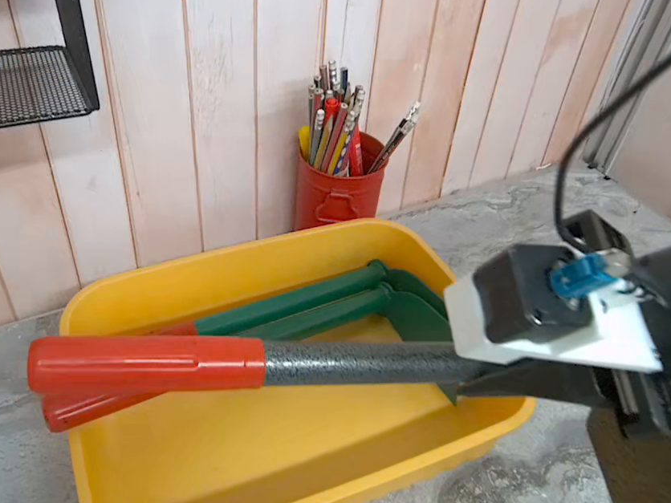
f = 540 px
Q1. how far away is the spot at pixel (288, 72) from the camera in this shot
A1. 54.7 cm or so.

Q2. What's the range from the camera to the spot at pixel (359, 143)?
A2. Roughly 60.6 cm.

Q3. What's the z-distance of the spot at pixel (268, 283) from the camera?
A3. Depth: 53.5 cm.

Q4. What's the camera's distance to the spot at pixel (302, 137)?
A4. The depth is 55.6 cm.

